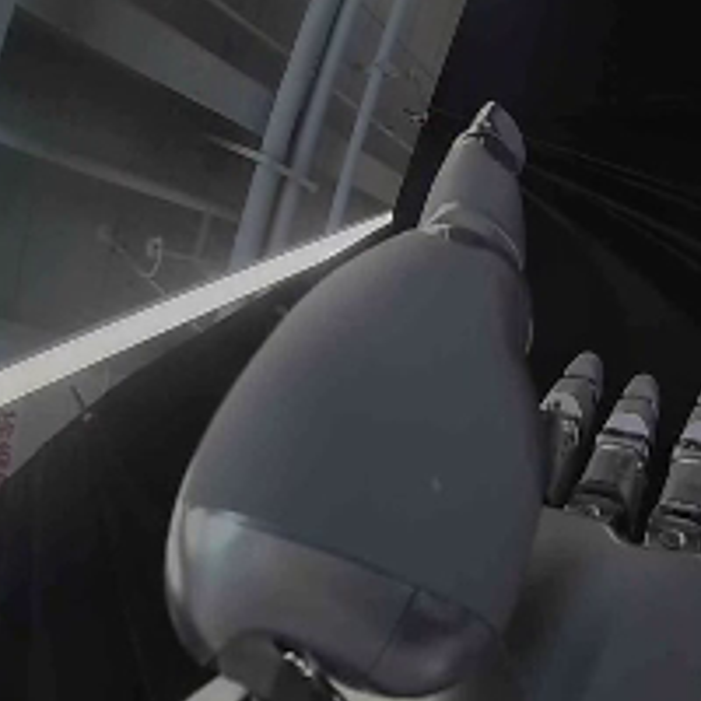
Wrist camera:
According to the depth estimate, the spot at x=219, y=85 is 220 centimeters from the camera.
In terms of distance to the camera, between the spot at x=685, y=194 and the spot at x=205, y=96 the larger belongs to the spot at x=205, y=96.
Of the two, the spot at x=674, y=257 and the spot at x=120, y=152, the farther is the spot at x=120, y=152.
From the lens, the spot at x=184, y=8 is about 205 centimeters away.
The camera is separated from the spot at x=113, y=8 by 182 centimeters.
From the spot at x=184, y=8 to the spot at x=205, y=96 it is 36 centimeters.
